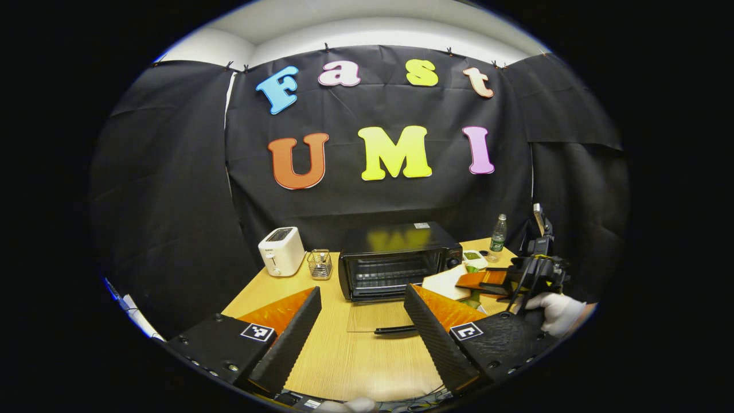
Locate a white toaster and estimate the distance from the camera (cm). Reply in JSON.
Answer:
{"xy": [281, 250], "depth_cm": 56.4}

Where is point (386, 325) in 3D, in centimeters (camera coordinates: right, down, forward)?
(5.3, 32.5, 37.0)

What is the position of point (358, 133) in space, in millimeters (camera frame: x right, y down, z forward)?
(-29, -405, 784)

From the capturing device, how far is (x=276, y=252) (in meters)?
0.561

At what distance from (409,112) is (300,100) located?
1.797ft

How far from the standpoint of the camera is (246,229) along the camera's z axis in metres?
0.828

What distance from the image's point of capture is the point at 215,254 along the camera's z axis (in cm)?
63.0

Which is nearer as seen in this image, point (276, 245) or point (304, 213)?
point (276, 245)

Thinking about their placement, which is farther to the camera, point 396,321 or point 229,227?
point 229,227

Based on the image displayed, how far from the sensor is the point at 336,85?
0.712 meters

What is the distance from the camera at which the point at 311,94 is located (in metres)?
0.717

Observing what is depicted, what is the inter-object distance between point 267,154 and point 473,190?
1049 millimetres

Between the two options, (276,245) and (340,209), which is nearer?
(276,245)

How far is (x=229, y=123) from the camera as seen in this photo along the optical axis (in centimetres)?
67.2

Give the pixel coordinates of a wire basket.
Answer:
(320, 264)

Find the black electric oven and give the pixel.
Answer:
[398, 261]

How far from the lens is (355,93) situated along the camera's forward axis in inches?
28.80

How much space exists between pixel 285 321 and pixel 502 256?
2.599ft

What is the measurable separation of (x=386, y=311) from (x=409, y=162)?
2.311 feet

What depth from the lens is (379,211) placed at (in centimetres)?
83.3
